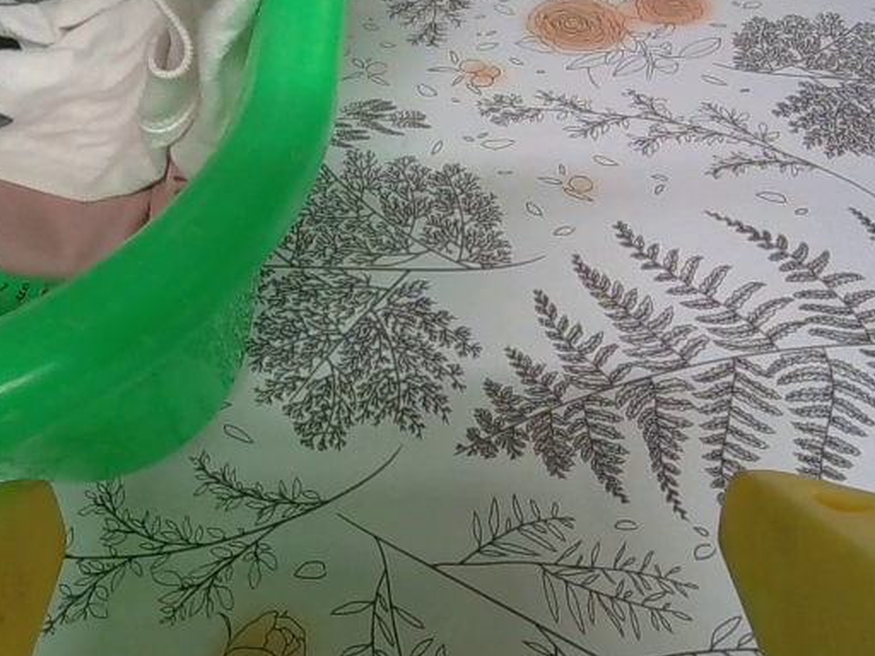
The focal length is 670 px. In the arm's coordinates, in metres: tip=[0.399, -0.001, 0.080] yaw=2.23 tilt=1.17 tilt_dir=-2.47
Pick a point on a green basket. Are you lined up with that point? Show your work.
Green basket: pixel (236, 281)
Spot straight below the gripper: (404, 617)
Error right in the picture ≈ -0.017 m
Error up in the picture ≈ 0.020 m
Picture right, in the arm's axes = (cos(yaw), sin(yaw)) = (cos(2.23), sin(2.23)) = (-0.612, 0.790)
Picture up, in the arm's axes = (-sin(yaw), cos(yaw)) = (-0.790, -0.612)
Move = error right * picture right + error up * picture up = -0.017 * (-0.612, 0.790) + 0.020 * (-0.790, -0.612) = (-0.005, -0.026) m
New position = tip + move = (0.399, -0.001) + (-0.005, -0.026) = (0.394, -0.027) m
Distance to move = sqrt((-0.005)^2 + (-0.026)^2) = 0.026 m
Lined up (within 0.02 m)? 0.026 >= 0.02, so no
